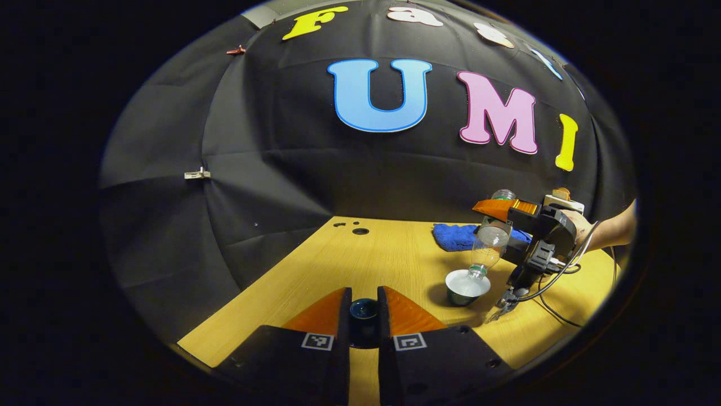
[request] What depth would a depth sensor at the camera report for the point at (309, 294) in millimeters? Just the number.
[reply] 287
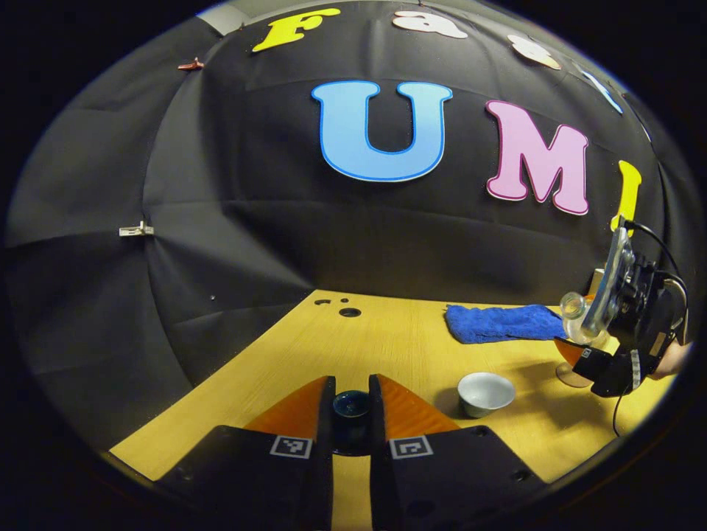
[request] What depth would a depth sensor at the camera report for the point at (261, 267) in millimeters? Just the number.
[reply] 662
